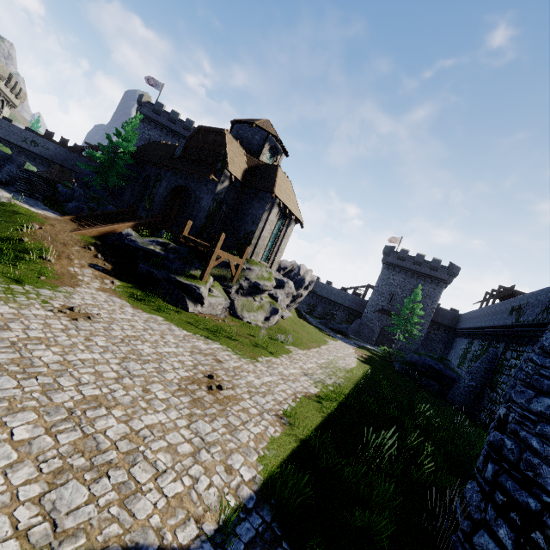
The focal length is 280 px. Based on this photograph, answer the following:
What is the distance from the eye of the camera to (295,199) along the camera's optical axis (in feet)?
89.3

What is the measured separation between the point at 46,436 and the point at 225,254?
13726 millimetres

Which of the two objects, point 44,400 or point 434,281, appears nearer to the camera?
point 44,400

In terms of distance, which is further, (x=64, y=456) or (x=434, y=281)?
(x=434, y=281)

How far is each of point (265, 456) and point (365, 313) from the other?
45.2 m

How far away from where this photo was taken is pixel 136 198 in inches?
1172

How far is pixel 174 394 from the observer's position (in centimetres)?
708

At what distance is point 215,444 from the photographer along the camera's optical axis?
5949mm

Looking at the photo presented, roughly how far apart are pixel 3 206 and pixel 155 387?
14.9 m

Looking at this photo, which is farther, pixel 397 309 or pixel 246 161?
pixel 397 309

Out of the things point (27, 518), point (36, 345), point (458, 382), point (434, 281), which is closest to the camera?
point (27, 518)

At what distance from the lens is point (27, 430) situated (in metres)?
4.43

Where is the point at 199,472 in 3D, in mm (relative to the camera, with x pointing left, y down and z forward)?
(1404, 3681, 5133)

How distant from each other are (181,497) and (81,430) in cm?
213

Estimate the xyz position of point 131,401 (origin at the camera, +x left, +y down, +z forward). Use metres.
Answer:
(3.18, 2.82, 6.12)

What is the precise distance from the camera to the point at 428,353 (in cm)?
3034

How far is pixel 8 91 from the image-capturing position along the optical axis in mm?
42188

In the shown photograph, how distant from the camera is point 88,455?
4516mm

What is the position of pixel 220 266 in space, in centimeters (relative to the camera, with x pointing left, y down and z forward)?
(396, -59, 1997)

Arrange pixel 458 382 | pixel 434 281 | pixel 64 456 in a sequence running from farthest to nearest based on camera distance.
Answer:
pixel 434 281 > pixel 458 382 > pixel 64 456

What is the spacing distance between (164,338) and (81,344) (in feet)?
10.3

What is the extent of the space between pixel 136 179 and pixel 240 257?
19.0m

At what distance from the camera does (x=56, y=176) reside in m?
41.5
